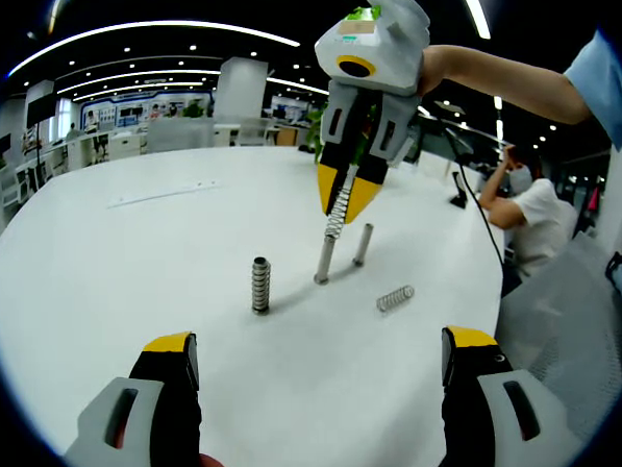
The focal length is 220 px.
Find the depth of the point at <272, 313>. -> 20.3 cm
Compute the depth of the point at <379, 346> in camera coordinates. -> 18.2 cm
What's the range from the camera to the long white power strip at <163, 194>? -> 40.2 cm
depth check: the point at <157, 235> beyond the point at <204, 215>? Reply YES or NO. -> NO
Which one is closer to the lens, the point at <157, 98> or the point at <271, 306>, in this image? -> The point at <271, 306>
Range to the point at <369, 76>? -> 13.2 cm
